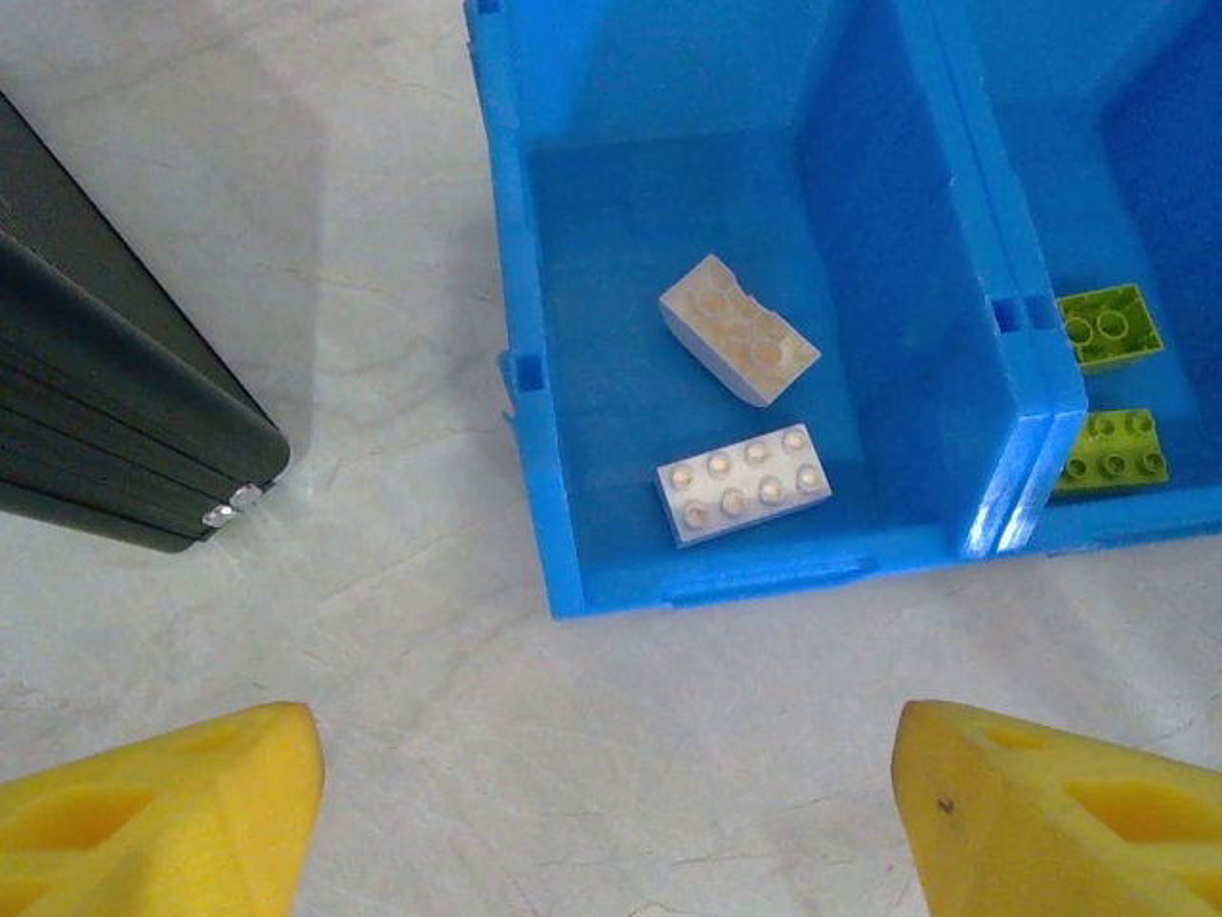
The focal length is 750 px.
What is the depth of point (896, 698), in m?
0.30
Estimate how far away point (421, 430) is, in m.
0.33
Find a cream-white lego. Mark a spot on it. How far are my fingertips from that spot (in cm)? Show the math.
Where the fingertips would meet: at (606, 744), depth ≈ 9.3 cm
Cream-white lego: at (745, 342), depth ≈ 31.0 cm
Ahead = object depth − fingertip depth = 31.0 − 9.3 = 21.7 cm
Right of the fingertips ≈ 5.9 cm
Down from the fingertips ≈ -8.4 cm
Straight-line distance = √(ahead² + right² + down²) = √(21.7² + 5.9² + (-8.4)²) = 24.0 cm
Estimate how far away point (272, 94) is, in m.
0.37
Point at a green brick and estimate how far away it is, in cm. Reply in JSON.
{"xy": [1110, 323], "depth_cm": 32.3}
